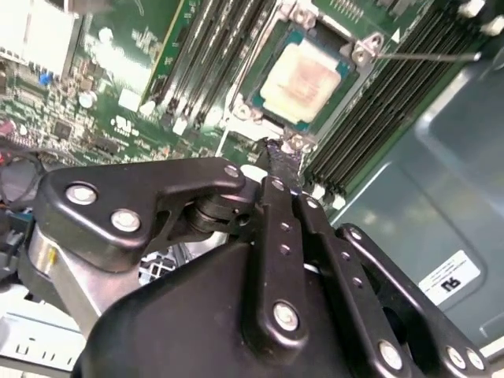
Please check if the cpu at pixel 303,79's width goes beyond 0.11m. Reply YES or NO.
NO.
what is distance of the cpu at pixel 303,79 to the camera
Around 0.201m.
